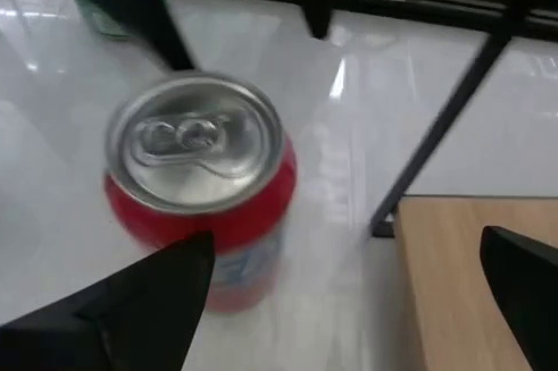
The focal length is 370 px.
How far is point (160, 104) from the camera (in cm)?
11.3
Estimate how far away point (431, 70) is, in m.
0.321
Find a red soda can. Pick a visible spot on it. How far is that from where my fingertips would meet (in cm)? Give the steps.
Where the fingertips would meet: pixel (346, 251), depth: about 10.9 cm
Red soda can: pixel (201, 177), depth: about 10.5 cm
Forward = object depth - fingertip depth = 10.5 - 10.9 = -0.4 cm
Right of the fingertips: about -4.2 cm
Down from the fingertips: about -2.2 cm
Straight-line distance = sqrt(forward^2 + right^2 + down^2) = sqrt((-0.4)^2 + (-4.2)^2 + (-2.2)^2) = 4.8 cm
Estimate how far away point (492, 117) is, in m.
0.303
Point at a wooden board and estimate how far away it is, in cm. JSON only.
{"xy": [472, 355], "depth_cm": 16.4}
